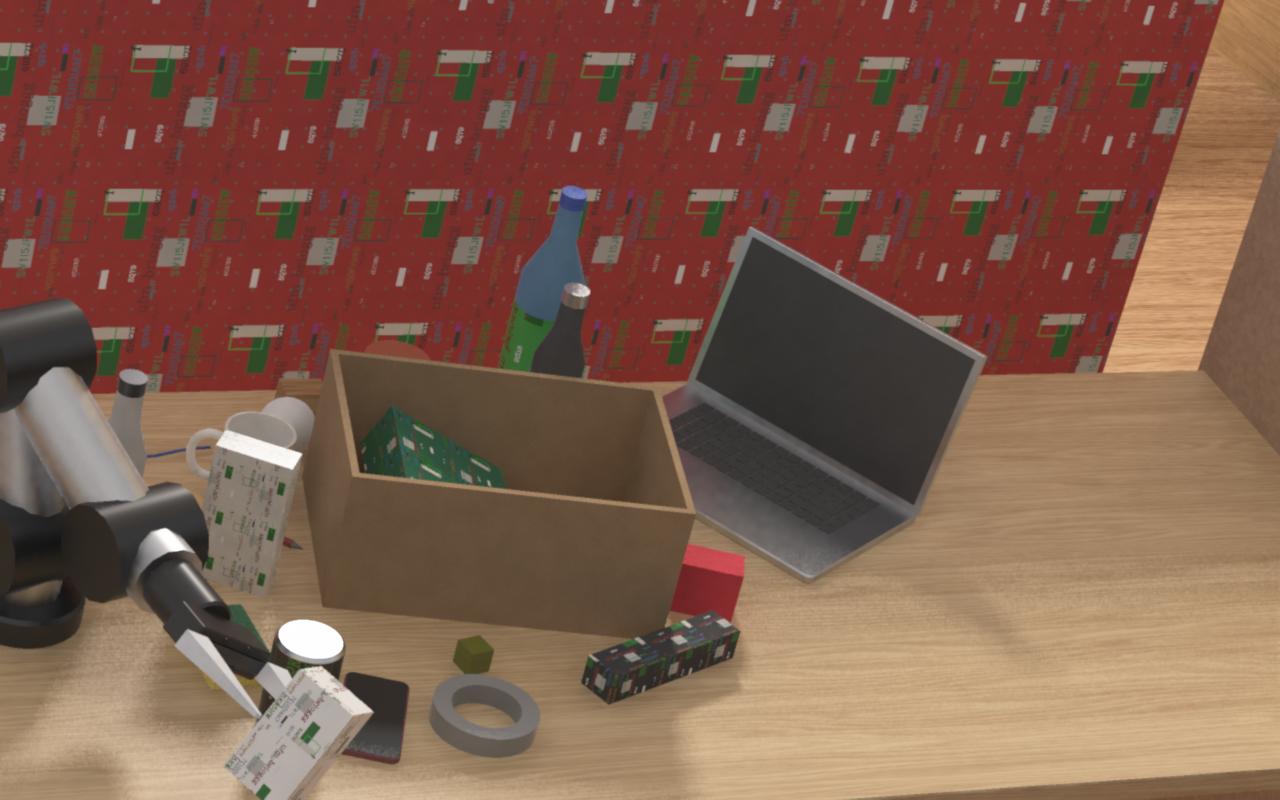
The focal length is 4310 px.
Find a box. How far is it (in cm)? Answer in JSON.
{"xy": [660, 657], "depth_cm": 465.0}
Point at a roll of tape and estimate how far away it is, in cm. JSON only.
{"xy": [481, 735], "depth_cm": 447.3}
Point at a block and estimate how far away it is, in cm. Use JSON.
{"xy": [708, 582], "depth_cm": 478.3}
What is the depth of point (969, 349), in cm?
502.7
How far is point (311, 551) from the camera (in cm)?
474.2
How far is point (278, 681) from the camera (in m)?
4.29
